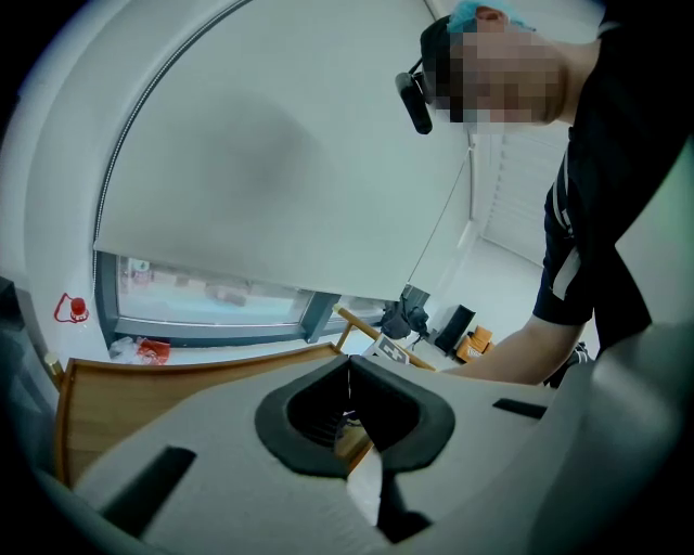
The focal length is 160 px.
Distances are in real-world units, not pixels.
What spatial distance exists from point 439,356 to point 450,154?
3323mm

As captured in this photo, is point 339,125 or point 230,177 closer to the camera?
point 230,177

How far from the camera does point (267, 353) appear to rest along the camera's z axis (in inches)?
25.86

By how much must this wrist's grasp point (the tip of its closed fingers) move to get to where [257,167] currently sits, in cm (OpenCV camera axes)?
(-23.1, -31.9, 22.2)

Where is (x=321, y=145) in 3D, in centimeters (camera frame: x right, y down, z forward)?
(-7.8, -38.3, 40.9)

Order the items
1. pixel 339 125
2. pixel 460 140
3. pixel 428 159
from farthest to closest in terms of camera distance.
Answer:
pixel 460 140
pixel 428 159
pixel 339 125

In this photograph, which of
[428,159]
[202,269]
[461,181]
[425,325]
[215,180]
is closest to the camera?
[215,180]

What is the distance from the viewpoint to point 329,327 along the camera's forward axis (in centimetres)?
105.4

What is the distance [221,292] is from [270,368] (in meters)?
0.491

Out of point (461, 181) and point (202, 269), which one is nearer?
point (202, 269)

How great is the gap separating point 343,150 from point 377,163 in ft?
0.612

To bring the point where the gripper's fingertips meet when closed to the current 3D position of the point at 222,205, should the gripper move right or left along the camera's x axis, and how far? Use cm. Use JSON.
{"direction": "left", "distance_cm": 30.5}

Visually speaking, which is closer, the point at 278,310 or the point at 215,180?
the point at 215,180

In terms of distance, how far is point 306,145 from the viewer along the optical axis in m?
0.382

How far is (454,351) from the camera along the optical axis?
9.759 ft

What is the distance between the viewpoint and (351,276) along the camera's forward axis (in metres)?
0.795

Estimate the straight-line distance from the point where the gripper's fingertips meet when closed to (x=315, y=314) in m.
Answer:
0.823

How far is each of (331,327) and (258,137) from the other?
3.418 feet

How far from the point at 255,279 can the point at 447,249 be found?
2.229 meters

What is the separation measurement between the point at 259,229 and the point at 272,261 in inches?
4.33

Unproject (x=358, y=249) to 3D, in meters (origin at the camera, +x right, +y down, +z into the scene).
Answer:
(0.047, -0.114, 0.739)

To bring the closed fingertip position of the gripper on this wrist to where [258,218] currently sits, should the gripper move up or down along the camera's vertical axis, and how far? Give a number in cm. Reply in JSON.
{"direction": "up", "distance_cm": 20.4}

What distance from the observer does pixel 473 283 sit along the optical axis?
3083 mm

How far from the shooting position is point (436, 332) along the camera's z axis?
330.6cm

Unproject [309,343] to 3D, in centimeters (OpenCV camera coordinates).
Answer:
(-21.9, 39.1, 88.4)

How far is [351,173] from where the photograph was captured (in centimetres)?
52.8

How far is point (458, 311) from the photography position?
122.02 inches
